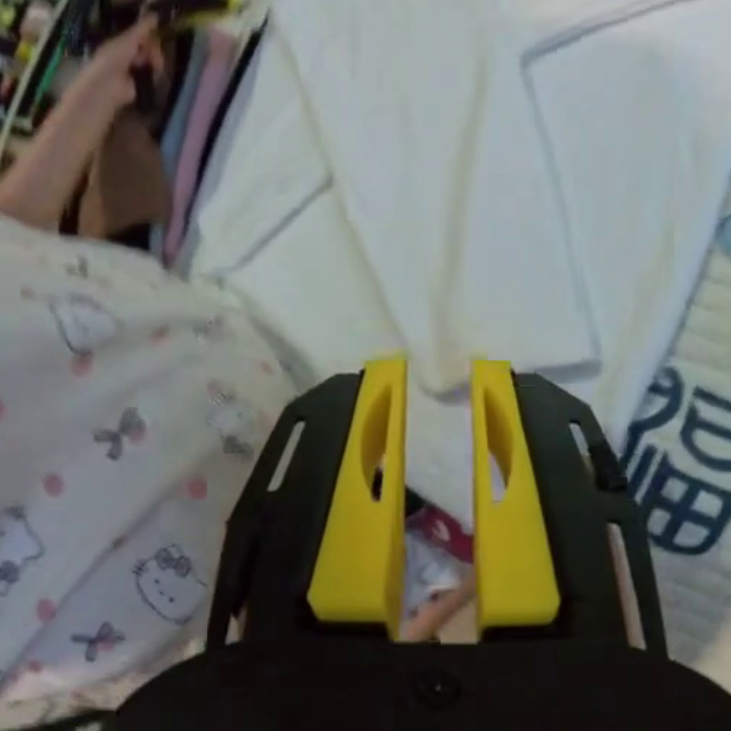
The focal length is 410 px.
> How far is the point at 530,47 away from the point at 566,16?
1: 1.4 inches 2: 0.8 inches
1: 1.4 inches
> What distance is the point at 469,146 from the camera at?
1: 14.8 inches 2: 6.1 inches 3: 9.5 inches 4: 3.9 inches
3: 9.5 inches
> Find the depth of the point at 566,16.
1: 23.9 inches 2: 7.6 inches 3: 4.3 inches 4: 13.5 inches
2: 7.6 inches
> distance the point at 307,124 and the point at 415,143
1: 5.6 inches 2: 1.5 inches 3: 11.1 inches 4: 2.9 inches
1: 5.6 inches
